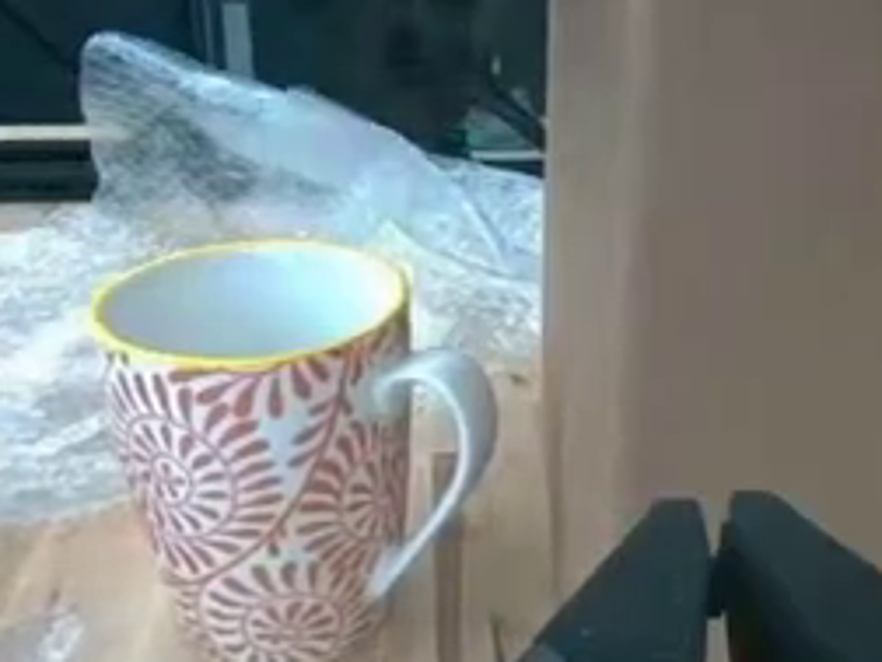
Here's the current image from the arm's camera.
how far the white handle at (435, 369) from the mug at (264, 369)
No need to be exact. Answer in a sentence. I'd say 5 centimeters.
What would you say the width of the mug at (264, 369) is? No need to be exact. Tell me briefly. About 10 centimeters across.
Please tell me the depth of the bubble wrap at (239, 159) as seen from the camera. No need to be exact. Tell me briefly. Close to 58 centimeters.
